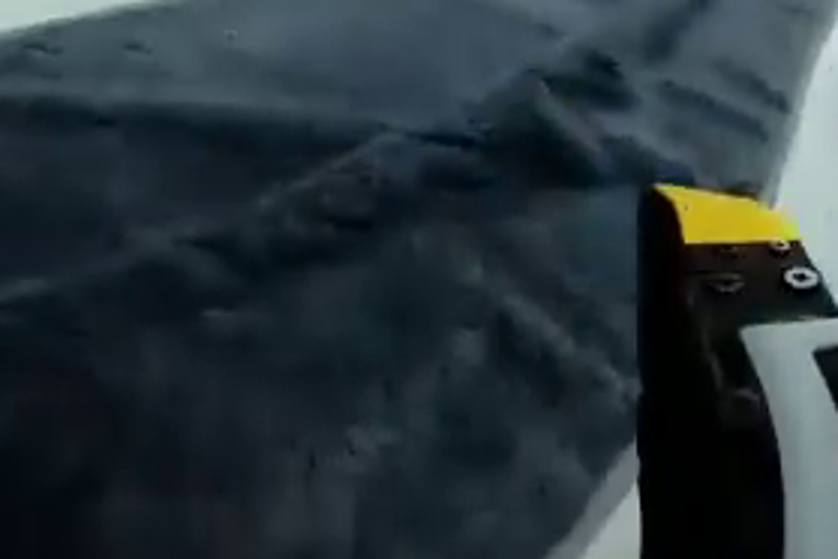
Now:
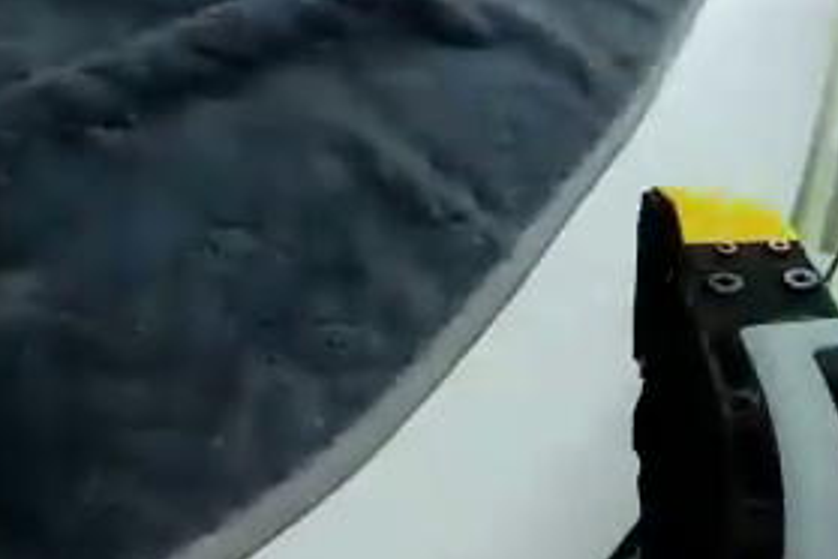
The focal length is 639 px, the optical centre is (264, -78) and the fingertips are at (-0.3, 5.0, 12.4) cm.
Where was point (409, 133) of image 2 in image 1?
[542, 292]
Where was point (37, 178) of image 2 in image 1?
[140, 364]
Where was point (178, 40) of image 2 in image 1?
[297, 204]
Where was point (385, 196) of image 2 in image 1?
[523, 367]
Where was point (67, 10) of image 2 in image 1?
[157, 151]
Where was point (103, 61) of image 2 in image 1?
[214, 231]
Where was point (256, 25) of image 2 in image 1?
[382, 183]
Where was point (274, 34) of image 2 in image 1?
[400, 191]
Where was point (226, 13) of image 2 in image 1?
[349, 169]
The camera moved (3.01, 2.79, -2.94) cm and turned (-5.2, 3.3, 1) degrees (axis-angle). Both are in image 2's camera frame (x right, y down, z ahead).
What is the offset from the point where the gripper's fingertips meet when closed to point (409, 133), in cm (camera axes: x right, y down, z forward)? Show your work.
Same point in image 1: (542, 292)
Lens distortion: too large to triangulate
Depth ≈ 20.4 cm
Right of the camera ≈ 4.9 cm
Down from the camera ≈ 7.1 cm
From the fingertips = (right, down, depth) − fingertips = (4.9, 7.1, 20.4) − (-0.3, 5.0, 12.4) = (5.2, 2.1, 8.0) cm
Would the fingertips close on that exact spot? no
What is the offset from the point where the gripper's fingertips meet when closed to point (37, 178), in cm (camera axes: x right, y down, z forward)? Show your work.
Same point in image 1: (140, 364)
Lens distortion: too large to triangulate
Depth ≈ 17.5 cm
Right of the camera ≈ -6.9 cm
Down from the camera ≈ 7.8 cm
From the fingertips = (right, down, depth) − fingertips = (-6.9, 7.8, 17.5) − (-0.3, 5.0, 12.4) = (-6.6, 2.8, 5.1) cm
Would the fingertips close on that exact spot? no
